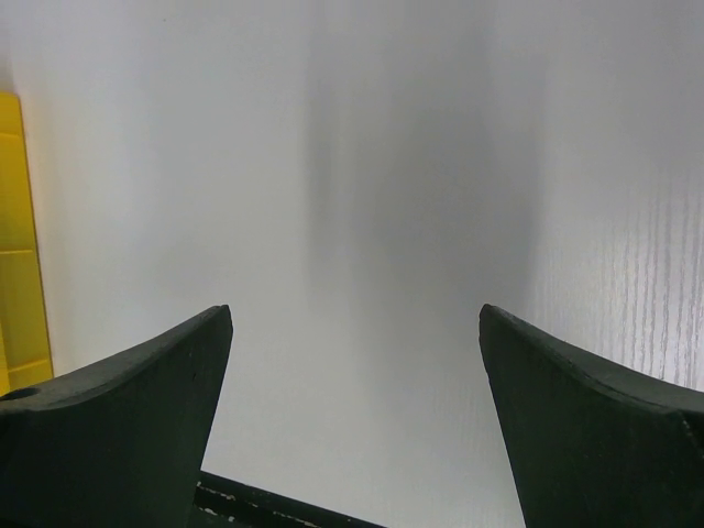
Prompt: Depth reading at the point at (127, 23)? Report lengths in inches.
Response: 15.6

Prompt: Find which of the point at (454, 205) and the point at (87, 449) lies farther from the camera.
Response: point at (454, 205)

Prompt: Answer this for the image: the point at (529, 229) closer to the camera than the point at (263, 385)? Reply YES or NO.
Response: YES

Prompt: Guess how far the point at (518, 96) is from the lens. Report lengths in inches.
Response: 10.0

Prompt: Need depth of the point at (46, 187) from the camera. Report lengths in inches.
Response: 18.6

